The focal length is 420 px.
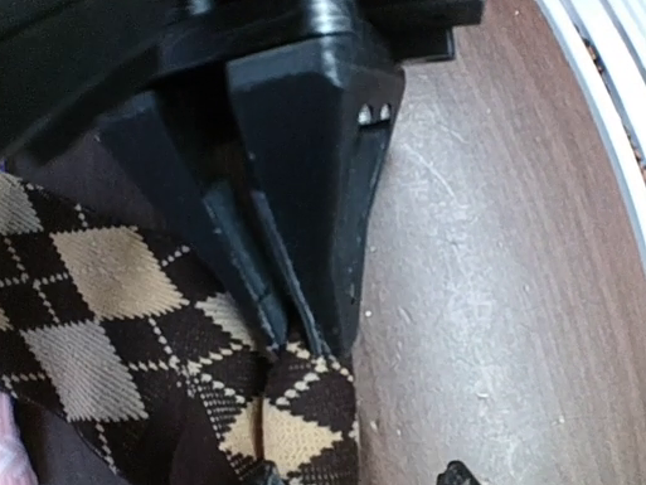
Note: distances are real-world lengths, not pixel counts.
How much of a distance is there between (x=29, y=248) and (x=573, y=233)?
0.652 ft

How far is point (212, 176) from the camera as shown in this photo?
3.40 inches

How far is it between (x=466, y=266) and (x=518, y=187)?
0.124 ft

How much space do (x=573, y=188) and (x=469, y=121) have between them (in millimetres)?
49

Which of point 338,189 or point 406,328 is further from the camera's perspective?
point 406,328

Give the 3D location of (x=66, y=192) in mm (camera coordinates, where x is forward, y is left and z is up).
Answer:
(142, 98, 20)

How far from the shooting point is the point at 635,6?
6.63 inches

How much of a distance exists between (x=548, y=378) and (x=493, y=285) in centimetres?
4.0

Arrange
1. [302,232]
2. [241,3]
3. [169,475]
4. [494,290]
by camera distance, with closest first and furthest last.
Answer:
[241,3], [302,232], [169,475], [494,290]

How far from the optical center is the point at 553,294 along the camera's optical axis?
135mm

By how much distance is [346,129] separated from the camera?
0.068m

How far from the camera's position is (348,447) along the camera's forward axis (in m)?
0.100

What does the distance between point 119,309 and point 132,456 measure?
1.84 inches

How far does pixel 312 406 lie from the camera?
0.328ft

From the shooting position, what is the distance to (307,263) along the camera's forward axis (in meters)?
0.088

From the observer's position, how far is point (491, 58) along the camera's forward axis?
0.157 m

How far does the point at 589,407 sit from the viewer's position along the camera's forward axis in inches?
4.95

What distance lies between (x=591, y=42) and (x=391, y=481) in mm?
211

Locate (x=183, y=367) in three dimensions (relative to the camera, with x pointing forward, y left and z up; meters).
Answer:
(0.119, 0.042, -0.037)

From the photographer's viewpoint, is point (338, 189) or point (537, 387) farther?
point (537, 387)

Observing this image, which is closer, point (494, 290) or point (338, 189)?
point (338, 189)

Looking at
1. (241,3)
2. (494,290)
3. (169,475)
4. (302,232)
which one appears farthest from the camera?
(494,290)

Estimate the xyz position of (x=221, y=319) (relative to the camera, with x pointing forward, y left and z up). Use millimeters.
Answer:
(123, 31, -23)
